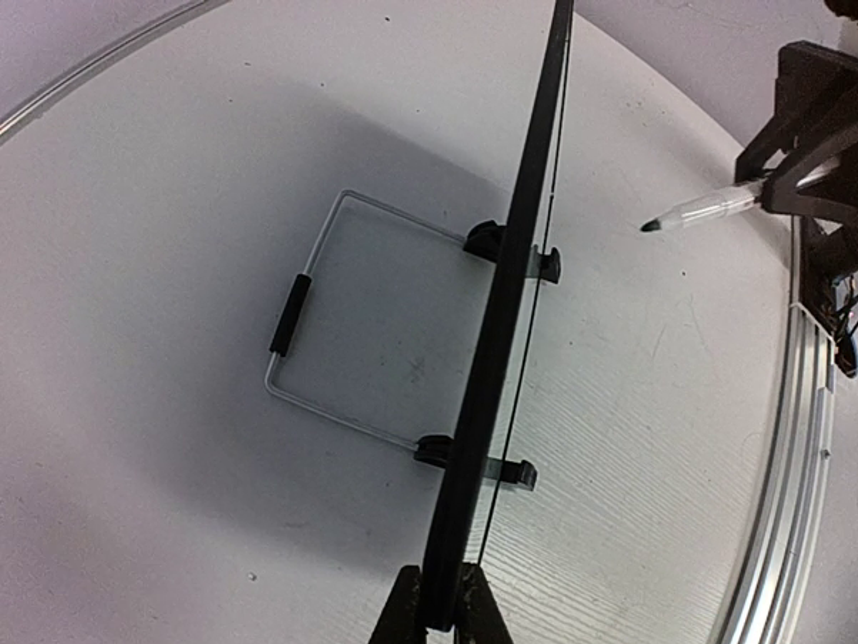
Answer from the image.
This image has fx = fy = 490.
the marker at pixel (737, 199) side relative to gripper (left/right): right
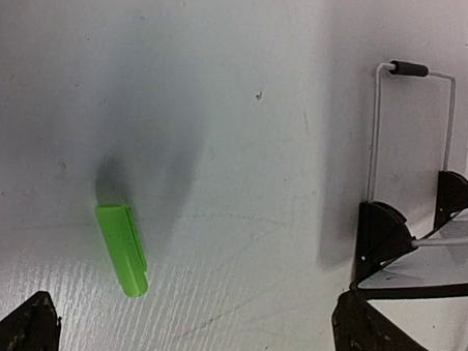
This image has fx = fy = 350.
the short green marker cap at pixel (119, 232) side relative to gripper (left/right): left
